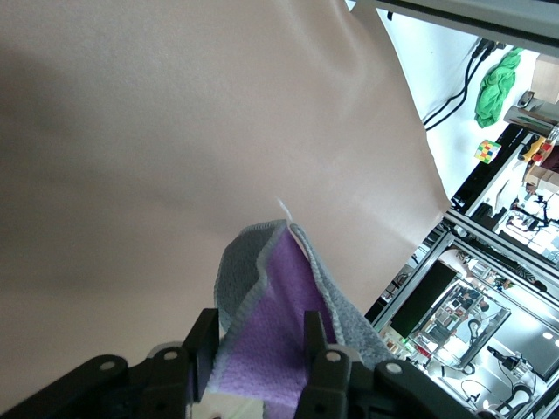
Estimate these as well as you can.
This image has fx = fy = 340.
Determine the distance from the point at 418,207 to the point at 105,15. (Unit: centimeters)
~101.0 cm
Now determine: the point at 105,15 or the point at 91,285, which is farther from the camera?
The point at 91,285
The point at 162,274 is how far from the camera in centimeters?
~45.7 cm
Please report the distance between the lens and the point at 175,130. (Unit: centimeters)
~35.7 cm
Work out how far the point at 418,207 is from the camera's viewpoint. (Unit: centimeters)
~108.1 cm
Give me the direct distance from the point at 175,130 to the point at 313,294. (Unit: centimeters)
~26.2 cm
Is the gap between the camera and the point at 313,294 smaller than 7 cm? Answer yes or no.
No
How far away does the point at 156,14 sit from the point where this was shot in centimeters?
~28.5 cm
